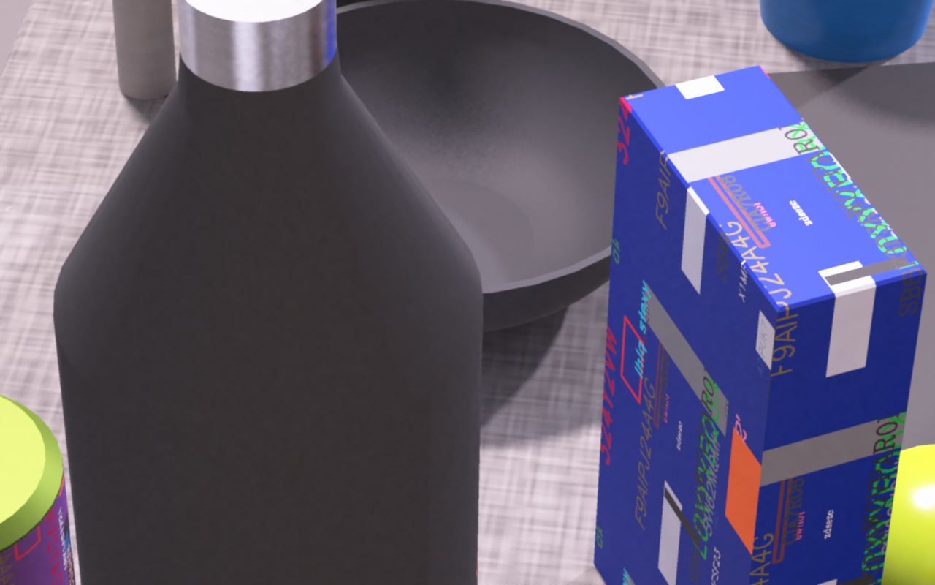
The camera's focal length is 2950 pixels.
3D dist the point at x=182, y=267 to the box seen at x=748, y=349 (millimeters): 196
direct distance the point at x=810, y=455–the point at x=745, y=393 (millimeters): 24
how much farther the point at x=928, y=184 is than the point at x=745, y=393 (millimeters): 280
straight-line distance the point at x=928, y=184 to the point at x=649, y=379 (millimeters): 251
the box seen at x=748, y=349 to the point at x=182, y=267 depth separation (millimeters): 152
